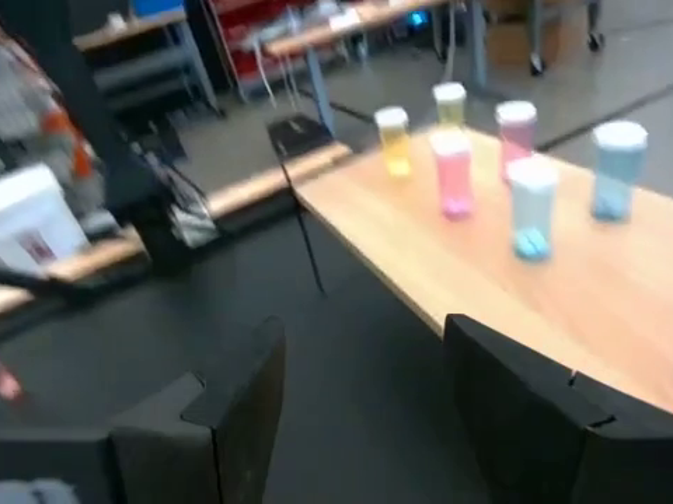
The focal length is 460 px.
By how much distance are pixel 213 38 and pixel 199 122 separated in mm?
752

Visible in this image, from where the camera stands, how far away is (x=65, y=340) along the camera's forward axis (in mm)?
586

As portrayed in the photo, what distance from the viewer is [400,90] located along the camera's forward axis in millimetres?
3665

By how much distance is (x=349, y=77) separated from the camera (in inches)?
169.07

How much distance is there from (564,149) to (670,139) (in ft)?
1.61

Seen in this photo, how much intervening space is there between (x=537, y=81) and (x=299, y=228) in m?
3.19

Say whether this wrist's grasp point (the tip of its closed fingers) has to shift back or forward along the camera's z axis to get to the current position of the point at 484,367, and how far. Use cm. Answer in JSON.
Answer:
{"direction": "back", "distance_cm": 2.5}

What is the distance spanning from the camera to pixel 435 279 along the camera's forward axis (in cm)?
30.8

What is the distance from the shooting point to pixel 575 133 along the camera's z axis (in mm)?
2571

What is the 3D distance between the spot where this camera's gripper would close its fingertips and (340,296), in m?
0.43

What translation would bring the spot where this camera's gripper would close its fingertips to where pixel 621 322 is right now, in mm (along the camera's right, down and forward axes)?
(146, 19, 136)

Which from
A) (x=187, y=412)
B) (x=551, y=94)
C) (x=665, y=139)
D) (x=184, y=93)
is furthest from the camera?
(x=184, y=93)

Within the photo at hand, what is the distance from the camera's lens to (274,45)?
248.1cm

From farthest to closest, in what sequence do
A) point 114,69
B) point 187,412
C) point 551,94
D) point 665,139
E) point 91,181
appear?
point 114,69 > point 551,94 > point 91,181 > point 665,139 > point 187,412

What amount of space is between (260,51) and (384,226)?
8.195 feet

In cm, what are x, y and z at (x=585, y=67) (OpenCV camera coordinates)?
(177.8, -131.9, 328.5)

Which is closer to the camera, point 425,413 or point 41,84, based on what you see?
point 425,413

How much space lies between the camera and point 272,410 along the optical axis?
88mm

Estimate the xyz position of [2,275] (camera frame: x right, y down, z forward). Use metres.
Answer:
(-0.446, 0.031, 0.583)

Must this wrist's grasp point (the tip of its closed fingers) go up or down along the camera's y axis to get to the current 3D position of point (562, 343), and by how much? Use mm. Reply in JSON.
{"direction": "down", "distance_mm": 30}

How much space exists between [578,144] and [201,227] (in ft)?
7.83

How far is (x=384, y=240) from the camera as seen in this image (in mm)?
357

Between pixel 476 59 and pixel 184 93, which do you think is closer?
pixel 476 59

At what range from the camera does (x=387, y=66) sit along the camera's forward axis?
14.136ft

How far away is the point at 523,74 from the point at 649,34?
3.461 feet

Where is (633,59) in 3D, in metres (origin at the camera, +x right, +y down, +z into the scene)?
(2.062, -1.342, 3.204)

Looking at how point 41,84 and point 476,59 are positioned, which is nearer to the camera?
point 41,84
